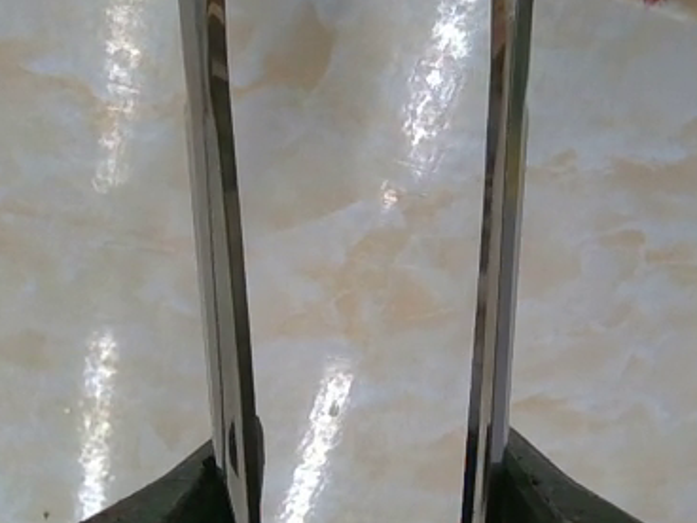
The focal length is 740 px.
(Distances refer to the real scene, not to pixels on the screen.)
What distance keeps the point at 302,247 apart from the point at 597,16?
0.327 feet

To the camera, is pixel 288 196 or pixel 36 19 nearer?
pixel 36 19

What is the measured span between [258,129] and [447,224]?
0.060 m

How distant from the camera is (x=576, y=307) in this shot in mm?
238

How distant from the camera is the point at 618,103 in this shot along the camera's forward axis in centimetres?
20.1

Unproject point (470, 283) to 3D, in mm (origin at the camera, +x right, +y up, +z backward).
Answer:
(38, -7, -230)

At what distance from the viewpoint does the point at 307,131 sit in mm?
200

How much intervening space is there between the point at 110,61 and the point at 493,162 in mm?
102

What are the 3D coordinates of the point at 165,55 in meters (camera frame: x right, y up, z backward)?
(-0.044, 0.049, -0.187)

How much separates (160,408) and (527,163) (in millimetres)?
142

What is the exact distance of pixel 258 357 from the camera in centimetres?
24.0

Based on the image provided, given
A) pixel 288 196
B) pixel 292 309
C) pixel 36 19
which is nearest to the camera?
pixel 36 19

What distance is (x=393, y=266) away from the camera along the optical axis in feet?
0.736

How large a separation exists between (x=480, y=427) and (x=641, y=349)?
2.48 inches

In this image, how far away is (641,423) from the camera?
0.271 m

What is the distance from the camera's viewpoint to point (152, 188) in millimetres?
205

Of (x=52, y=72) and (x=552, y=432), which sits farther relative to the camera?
(x=552, y=432)

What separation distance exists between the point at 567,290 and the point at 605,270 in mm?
13

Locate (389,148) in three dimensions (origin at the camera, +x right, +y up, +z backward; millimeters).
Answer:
(11, 30, -204)

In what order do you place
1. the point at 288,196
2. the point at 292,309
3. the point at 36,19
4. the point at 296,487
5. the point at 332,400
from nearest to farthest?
1. the point at 36,19
2. the point at 288,196
3. the point at 292,309
4. the point at 332,400
5. the point at 296,487

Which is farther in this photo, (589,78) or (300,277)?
(300,277)

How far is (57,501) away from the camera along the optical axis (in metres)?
0.270

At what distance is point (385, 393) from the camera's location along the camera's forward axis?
25.3cm
